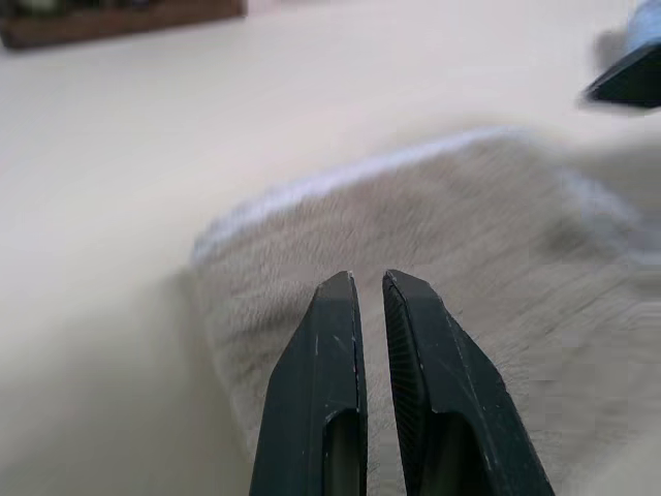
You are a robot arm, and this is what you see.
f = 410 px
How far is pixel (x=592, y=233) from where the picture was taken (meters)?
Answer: 0.165 m
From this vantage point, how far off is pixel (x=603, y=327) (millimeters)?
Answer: 133 mm
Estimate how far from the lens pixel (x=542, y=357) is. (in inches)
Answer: 4.9 in
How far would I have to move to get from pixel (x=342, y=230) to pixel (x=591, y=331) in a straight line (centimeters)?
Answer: 8.9 cm
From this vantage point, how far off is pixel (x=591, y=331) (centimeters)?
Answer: 13.2 cm
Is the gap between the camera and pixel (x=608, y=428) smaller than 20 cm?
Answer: yep
